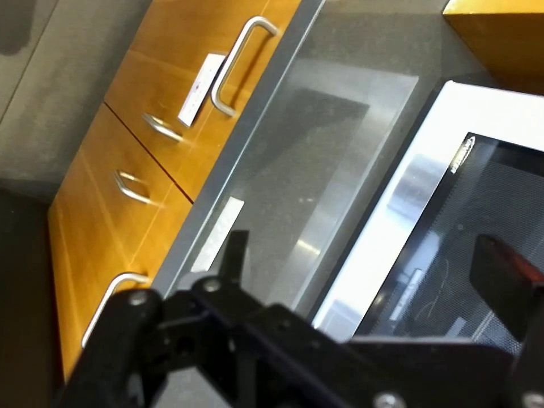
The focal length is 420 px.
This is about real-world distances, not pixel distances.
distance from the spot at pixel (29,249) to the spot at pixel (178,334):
74.3 cm
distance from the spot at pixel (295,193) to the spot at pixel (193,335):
27.2 cm
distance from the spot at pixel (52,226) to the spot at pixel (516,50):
78.8 cm
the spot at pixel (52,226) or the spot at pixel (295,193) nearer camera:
the spot at pixel (295,193)
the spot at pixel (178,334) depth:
11.1 cm
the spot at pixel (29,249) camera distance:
73.9 cm
